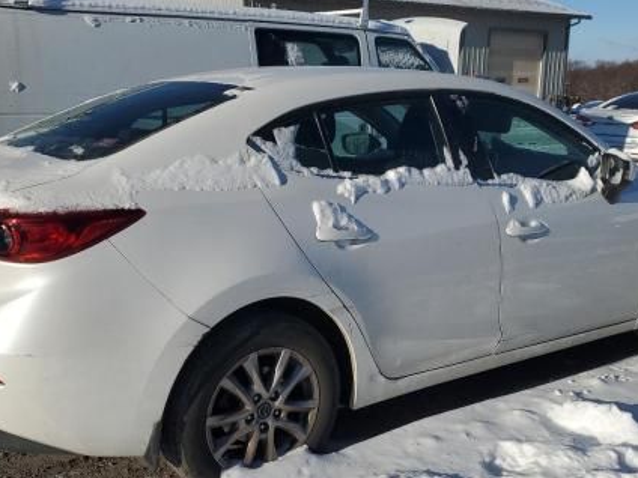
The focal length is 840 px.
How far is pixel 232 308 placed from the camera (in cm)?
294

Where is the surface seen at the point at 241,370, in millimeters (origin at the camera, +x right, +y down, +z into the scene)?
(-284, 482, 3074)

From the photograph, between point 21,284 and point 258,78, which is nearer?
point 21,284

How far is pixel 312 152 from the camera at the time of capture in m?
3.35

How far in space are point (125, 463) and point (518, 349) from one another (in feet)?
6.03

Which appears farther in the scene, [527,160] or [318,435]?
[527,160]

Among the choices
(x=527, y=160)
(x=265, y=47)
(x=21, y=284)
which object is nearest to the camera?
(x=21, y=284)

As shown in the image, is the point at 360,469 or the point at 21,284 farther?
the point at 360,469

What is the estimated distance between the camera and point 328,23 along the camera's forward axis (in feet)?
25.5

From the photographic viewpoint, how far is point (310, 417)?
3.27 meters

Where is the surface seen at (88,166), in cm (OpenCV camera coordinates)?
(-81, -25, 299)

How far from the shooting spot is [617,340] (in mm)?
4988

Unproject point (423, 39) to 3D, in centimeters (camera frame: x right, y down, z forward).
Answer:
(145, -276, 1187)

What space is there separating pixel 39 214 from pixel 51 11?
4.03 metres

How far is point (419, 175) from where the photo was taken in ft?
11.7

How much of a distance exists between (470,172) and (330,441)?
133 cm

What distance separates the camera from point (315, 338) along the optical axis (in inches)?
126

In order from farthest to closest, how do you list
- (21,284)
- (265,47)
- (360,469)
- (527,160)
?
(265,47) → (527,160) → (360,469) → (21,284)

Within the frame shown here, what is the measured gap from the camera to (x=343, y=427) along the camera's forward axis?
376 cm

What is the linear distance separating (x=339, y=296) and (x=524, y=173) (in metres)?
1.29

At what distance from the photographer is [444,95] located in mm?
3822

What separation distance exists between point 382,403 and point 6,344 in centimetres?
195

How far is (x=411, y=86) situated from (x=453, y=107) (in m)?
0.22
